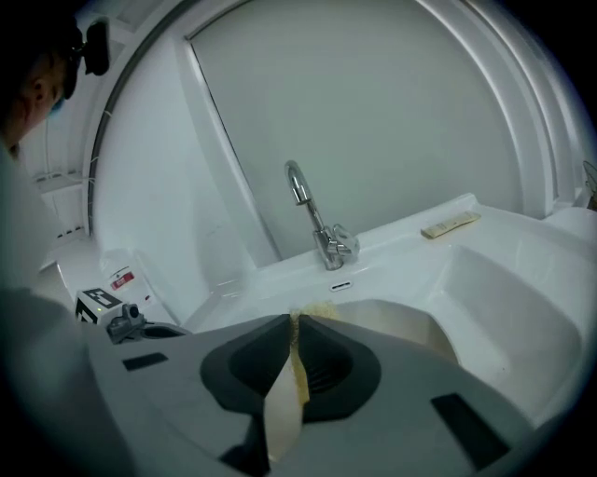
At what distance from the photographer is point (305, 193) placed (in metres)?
0.188

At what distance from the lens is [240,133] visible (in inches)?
19.07

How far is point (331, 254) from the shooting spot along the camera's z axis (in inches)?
13.10

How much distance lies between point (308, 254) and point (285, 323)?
0.312 meters

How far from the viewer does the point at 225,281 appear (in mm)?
505

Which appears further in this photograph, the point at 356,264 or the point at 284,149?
the point at 284,149

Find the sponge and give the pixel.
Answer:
(300, 381)

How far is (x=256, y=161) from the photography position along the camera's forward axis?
1.666 feet

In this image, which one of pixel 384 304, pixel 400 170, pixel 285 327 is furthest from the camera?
pixel 400 170

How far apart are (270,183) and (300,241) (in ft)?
0.848

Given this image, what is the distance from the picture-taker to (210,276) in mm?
522

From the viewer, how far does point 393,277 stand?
276mm

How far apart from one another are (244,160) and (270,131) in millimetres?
157

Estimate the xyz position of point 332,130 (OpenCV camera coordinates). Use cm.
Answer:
(12.5, -39.6, 41.8)

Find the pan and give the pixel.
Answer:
[401, 321]

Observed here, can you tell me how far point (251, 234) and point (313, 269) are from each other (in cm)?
26.6

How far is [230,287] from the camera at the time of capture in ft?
1.554

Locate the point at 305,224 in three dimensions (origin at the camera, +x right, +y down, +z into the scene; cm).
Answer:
(3.1, -6.8, 53.4)

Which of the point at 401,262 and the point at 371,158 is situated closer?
the point at 401,262
